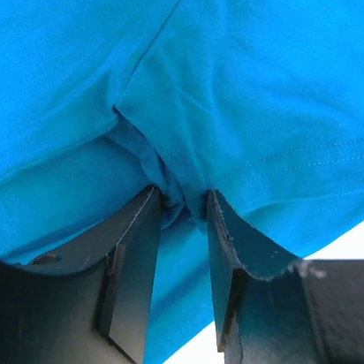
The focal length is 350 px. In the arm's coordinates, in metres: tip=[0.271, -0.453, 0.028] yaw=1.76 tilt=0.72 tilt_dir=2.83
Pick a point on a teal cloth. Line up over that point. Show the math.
Teal cloth: at (249, 72)
Where the gripper would land: (182, 195)
Error right in the picture ≈ 0.032 m
Error up in the picture ≈ 0.051 m
Picture right, in the arm's axes = (cos(yaw), sin(yaw)) = (cos(1.76), sin(1.76)) = (-0.188, 0.982)
Picture up, in the arm's axes = (-sin(yaw), cos(yaw)) = (-0.982, -0.188)
Move = error right × picture right + error up × picture up = 0.032 × (-0.188, 0.982) + 0.051 × (-0.982, -0.188) = (-0.056, 0.022) m
New position = tip + move = (0.271, -0.453) + (-0.056, 0.022) = (0.215, -0.431) m
Distance to move = √((-0.056)² + 0.022²) = 0.060 m
Lined up already (within 0.02 m)? 0.060 ≥ 0.02, so no
